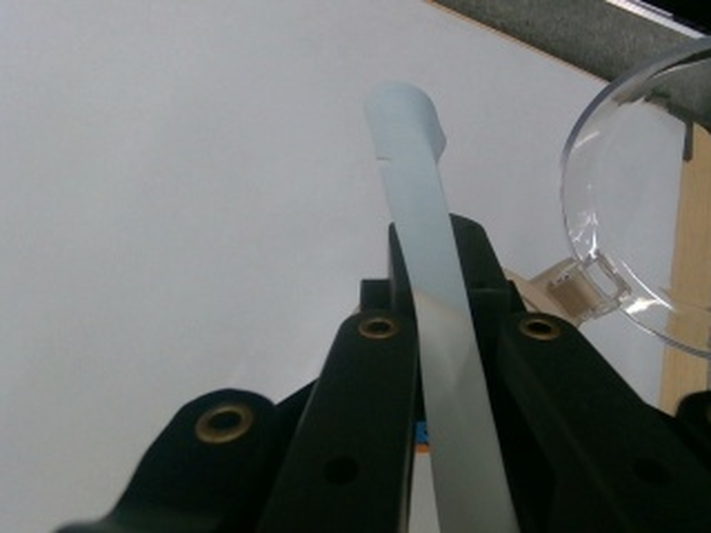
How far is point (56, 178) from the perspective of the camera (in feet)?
0.77

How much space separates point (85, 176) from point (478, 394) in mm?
226

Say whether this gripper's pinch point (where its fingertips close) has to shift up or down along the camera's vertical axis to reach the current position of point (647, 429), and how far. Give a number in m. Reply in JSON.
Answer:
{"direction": "down", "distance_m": 0.024}

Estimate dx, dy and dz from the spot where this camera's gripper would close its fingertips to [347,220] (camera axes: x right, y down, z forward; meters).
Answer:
(-0.018, -0.019, 0.142)

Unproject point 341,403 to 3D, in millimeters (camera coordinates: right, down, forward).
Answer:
(-2, 18, 63)

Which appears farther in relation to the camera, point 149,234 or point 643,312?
point 149,234

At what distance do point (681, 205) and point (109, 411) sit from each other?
13.34 inches

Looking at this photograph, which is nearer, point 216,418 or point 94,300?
point 216,418

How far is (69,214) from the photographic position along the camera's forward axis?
0.758 feet

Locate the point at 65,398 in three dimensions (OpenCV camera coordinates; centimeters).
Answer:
(-11.7, 5.4, 20.7)

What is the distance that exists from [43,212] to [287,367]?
130 millimetres

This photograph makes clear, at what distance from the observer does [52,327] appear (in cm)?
21.5

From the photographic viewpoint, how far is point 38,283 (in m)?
0.22

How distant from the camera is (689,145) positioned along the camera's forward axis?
0.31m

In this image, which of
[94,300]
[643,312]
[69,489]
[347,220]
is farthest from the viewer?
[347,220]

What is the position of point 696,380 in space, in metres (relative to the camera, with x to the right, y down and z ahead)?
(0.191, 0.064, 0.252)

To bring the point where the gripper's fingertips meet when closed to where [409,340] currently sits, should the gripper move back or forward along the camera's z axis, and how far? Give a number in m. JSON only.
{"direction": "back", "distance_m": 0.030}

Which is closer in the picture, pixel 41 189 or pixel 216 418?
pixel 216 418

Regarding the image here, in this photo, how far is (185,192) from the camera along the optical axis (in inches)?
9.52

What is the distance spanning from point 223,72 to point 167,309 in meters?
0.13

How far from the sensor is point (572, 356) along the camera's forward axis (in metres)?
0.07

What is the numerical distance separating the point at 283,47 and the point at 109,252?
0.476 feet

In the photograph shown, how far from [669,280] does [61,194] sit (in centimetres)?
32.7

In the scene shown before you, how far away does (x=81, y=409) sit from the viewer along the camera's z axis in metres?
0.21

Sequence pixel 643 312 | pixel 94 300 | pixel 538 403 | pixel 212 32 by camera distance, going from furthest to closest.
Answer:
1. pixel 212 32
2. pixel 94 300
3. pixel 643 312
4. pixel 538 403

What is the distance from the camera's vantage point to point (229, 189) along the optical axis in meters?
0.24

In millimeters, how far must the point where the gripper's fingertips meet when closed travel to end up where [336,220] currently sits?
145
